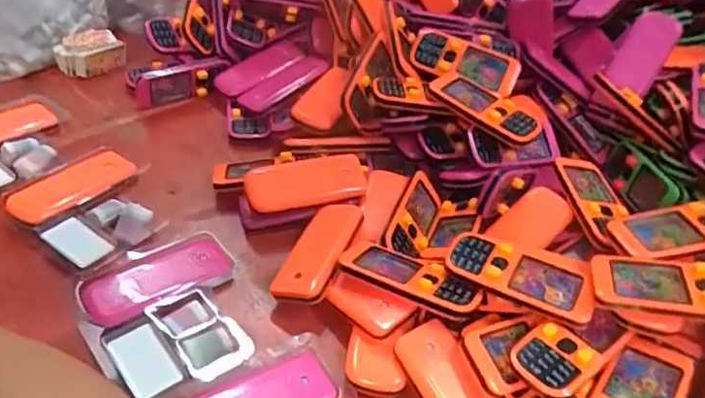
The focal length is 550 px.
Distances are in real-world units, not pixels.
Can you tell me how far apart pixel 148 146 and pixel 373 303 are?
28.5 centimetres

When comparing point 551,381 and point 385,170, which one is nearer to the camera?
point 551,381

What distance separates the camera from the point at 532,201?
1.523 ft

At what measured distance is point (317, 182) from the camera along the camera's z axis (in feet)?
1.572

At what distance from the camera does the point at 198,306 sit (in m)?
0.402

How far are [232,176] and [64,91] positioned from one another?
0.250 m

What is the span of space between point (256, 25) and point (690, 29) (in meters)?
0.457

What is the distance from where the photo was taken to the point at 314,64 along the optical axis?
0.590m

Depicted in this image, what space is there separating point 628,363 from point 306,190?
0.274 metres

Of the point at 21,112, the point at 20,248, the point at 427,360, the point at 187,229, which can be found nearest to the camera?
the point at 427,360

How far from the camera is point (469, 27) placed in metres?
0.554

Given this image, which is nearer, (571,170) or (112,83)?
(571,170)

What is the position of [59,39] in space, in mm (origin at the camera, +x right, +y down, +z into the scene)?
(-316, -172, 600)

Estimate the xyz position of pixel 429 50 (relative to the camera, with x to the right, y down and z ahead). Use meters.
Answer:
(0.074, -0.144, 0.536)

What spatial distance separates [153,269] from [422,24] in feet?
1.157

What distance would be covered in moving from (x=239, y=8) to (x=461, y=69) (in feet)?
0.835

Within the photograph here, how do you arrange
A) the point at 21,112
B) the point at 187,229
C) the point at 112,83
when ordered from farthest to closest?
the point at 112,83 > the point at 21,112 > the point at 187,229

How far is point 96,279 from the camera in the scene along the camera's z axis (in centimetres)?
40.7

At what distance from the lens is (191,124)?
575mm

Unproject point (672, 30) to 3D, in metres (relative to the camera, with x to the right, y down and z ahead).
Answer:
(0.296, -0.156, 0.509)

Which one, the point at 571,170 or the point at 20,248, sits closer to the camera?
the point at 20,248

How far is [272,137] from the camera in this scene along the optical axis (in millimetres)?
543

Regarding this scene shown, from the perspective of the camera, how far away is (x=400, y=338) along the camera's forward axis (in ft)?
1.250
